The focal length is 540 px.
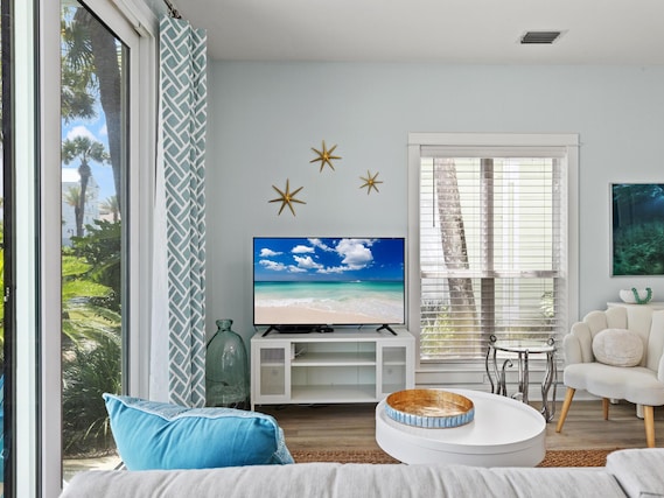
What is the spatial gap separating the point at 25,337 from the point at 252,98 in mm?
2720

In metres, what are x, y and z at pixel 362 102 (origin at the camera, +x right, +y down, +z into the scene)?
(0.24, -1.13, 4.13)

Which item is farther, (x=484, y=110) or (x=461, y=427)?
(x=484, y=110)

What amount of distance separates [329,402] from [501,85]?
2739 millimetres

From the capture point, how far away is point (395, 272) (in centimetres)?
391

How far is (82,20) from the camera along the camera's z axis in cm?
234

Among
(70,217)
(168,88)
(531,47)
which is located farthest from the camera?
(531,47)

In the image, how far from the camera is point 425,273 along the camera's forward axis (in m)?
4.19

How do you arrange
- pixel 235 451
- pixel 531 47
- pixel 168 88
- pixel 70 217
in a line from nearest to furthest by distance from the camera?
pixel 235 451 → pixel 70 217 → pixel 168 88 → pixel 531 47

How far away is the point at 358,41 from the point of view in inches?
145

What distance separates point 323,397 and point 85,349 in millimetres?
1829

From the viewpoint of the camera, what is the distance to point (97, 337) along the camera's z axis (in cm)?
252

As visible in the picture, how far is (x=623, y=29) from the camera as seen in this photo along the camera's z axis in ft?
11.3

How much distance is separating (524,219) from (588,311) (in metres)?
0.89

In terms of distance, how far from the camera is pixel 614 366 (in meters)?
3.48

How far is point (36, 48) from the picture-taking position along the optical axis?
6.23ft

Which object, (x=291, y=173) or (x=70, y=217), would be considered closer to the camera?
(x=70, y=217)

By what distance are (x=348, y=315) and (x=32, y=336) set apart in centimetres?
232

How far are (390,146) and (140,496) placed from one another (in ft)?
11.8

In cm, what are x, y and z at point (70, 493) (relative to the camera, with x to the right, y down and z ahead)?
(-40, 38, 84)

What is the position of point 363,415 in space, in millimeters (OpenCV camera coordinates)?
(227, 1196, 3839)

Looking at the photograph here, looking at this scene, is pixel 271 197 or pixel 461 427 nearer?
pixel 461 427

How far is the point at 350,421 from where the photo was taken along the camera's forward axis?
12.2ft
